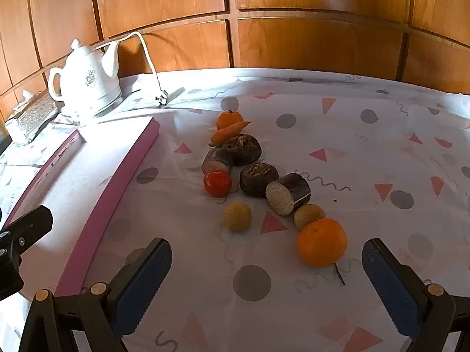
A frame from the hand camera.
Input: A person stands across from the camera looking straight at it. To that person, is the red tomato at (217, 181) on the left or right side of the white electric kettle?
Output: left
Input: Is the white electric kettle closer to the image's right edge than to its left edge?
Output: no
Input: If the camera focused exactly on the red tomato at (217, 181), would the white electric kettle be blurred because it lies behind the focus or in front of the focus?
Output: behind the focus
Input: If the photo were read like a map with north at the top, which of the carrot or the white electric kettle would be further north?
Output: the white electric kettle
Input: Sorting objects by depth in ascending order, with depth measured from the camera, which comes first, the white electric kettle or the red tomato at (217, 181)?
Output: the red tomato
